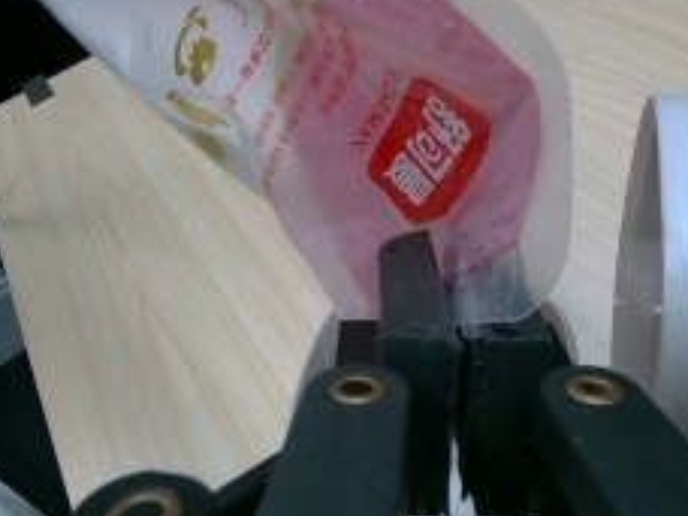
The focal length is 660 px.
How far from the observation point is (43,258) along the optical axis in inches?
16.69

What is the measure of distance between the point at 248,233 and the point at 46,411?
5.49 inches

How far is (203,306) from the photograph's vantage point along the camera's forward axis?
35.8cm

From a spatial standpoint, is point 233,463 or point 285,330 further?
point 285,330

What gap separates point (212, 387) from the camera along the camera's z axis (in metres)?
0.32

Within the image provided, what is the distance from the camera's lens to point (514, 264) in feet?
0.32

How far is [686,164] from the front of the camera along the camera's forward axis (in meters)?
0.10

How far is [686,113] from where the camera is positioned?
105 mm

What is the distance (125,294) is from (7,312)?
1.10 meters

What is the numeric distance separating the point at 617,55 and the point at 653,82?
0.118 feet

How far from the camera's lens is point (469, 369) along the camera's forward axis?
0.08 metres

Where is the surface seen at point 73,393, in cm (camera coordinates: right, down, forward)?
(-13.8, 6.9, 34.5)

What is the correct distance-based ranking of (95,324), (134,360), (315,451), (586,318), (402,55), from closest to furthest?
(315,451), (402,55), (586,318), (134,360), (95,324)

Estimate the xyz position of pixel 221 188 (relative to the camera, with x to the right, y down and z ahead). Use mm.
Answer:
(-77, -44, 419)

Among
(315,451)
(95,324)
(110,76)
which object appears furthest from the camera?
(110,76)

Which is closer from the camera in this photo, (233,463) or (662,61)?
(233,463)

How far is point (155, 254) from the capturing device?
0.40m

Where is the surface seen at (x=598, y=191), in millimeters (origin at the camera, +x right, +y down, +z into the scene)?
(132, -34, 332)

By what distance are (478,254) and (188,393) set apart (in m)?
0.25

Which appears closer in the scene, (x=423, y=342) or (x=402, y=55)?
(x=423, y=342)

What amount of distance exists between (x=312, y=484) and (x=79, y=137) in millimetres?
503

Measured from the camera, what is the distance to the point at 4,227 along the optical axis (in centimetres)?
45.9

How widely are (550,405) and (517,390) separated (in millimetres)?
10
